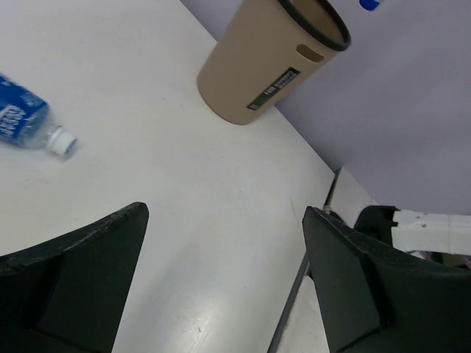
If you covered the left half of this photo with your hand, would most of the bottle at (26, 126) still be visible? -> No.
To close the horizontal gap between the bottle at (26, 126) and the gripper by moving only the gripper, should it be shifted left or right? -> Left.
